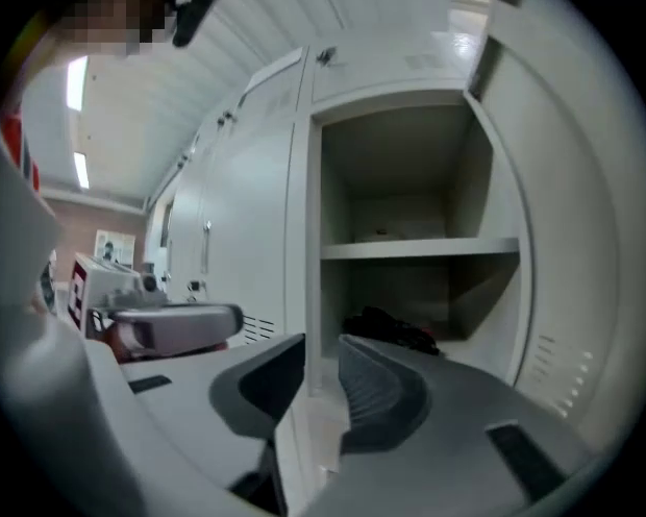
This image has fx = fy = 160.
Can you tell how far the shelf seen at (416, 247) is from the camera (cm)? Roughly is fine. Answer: Judging by eye, the shelf seen at (416, 247) is 19 cm from the camera.
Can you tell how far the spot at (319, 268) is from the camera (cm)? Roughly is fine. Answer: Judging by eye, the spot at (319, 268) is 21 cm from the camera.
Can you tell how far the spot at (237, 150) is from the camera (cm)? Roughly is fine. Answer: Judging by eye, the spot at (237, 150) is 28 cm from the camera.
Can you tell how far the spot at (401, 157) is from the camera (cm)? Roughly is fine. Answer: Judging by eye, the spot at (401, 157) is 31 cm from the camera.
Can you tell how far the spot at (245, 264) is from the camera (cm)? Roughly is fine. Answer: Judging by eye, the spot at (245, 264) is 23 cm from the camera.
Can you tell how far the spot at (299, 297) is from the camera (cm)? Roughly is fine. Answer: Judging by eye, the spot at (299, 297) is 19 cm from the camera.
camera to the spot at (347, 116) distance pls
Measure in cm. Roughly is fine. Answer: Judging by eye, the spot at (347, 116) is 20 cm from the camera.
